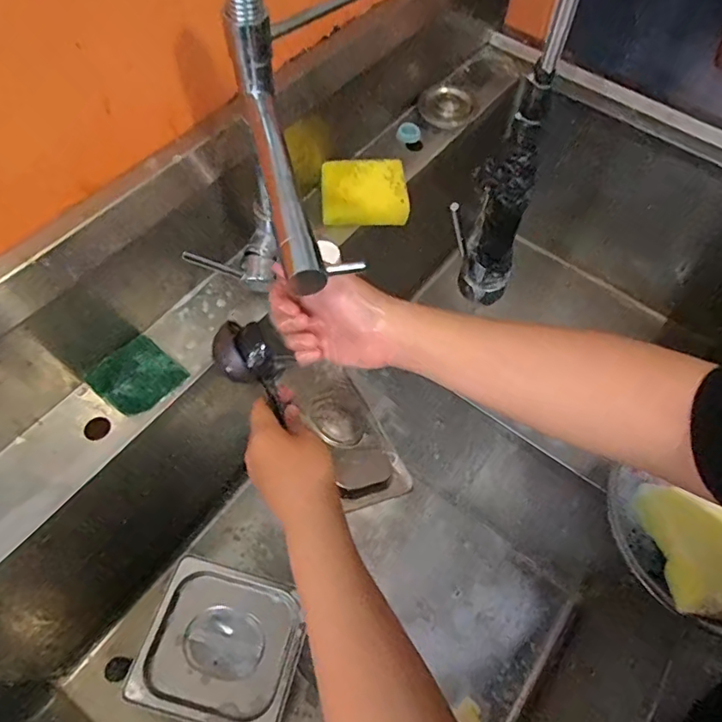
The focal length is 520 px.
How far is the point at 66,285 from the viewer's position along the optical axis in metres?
0.540

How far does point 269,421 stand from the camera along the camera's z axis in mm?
439

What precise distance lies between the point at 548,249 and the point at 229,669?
88.1 centimetres

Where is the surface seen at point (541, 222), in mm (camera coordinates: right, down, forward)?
(345, -264, 989)

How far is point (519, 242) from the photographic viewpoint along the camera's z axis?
3.367 ft

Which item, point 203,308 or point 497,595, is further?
point 497,595

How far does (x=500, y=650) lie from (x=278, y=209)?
62.8 centimetres

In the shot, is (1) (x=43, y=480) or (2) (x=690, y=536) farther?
(1) (x=43, y=480)

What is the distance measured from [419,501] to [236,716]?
358 mm

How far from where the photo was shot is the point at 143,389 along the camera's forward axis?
0.536m

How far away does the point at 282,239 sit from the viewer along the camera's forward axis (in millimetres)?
362

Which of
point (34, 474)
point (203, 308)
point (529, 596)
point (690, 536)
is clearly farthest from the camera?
point (529, 596)

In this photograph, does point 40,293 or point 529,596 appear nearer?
point 40,293

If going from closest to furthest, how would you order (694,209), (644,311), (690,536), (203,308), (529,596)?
(690,536) < (203,308) < (529,596) < (694,209) < (644,311)

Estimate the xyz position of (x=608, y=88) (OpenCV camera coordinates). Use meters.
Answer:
(0.373, -0.410, 0.780)

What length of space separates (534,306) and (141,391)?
2.799 feet

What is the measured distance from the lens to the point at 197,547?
2.377 ft

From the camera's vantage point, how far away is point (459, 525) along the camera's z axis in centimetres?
76.7

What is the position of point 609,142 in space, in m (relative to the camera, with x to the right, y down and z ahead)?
(0.382, -0.336, 0.792)

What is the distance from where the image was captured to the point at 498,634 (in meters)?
0.690

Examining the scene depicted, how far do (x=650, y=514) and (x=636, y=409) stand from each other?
0.154 m

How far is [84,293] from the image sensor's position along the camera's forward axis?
0.548m

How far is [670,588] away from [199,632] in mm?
498
